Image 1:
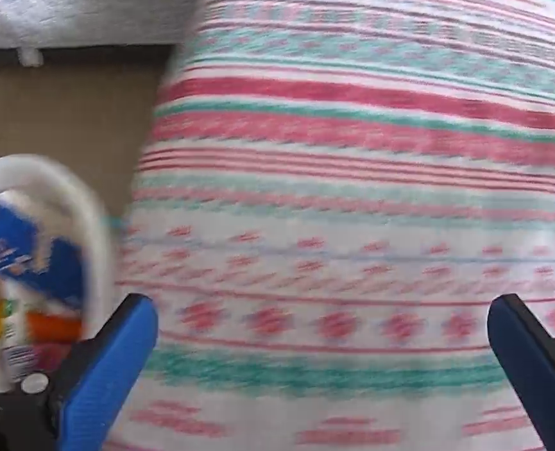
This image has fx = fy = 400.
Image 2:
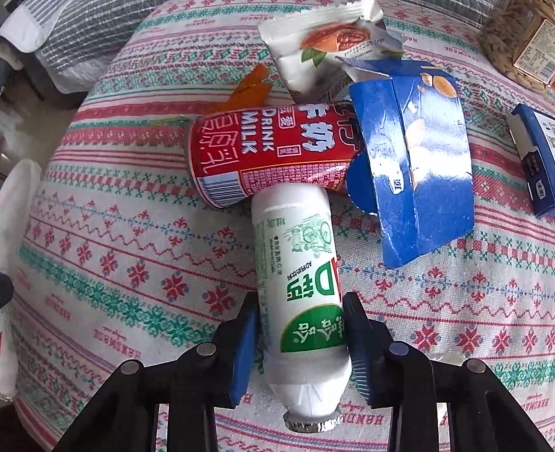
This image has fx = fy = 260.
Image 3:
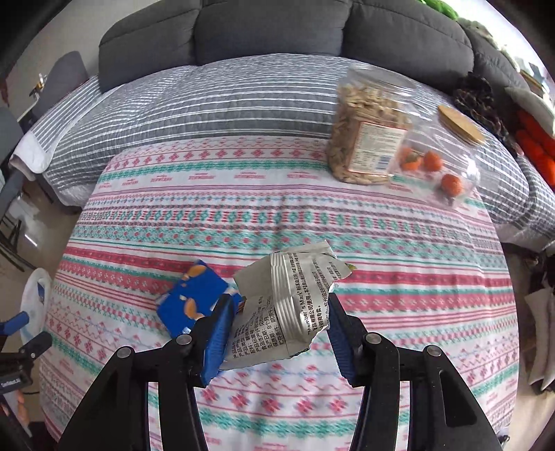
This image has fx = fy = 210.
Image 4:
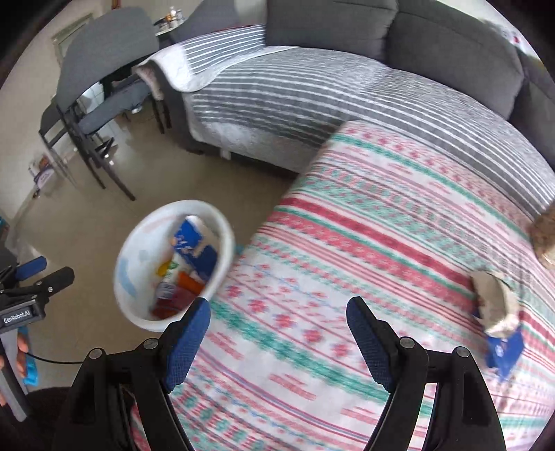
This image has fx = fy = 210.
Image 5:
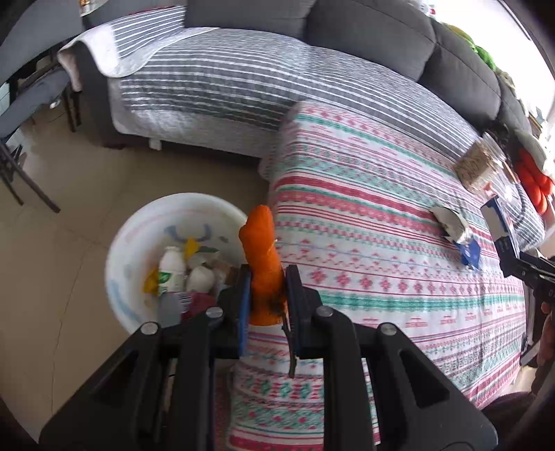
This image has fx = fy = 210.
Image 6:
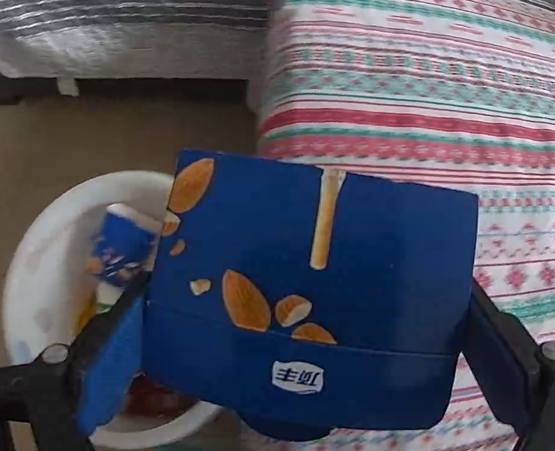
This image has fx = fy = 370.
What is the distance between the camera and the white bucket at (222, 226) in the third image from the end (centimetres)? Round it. 25 cm.
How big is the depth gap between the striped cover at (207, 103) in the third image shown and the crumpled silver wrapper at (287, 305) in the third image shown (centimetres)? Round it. 21 cm.
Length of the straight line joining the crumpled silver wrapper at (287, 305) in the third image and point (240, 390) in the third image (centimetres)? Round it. 11 cm.
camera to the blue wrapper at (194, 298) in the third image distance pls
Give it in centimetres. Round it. 18 cm.
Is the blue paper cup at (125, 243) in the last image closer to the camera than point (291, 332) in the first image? Nope.
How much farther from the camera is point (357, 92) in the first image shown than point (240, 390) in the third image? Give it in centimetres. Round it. 5 cm.
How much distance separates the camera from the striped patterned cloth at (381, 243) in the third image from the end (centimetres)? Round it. 21 cm.
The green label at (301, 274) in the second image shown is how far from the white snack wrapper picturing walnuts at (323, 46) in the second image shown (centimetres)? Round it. 9 cm.
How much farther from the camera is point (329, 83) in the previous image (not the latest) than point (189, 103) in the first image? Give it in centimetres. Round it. 19 cm.
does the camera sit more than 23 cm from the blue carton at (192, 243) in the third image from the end Yep.
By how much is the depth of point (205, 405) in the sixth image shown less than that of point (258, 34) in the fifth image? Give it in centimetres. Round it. 38 cm.
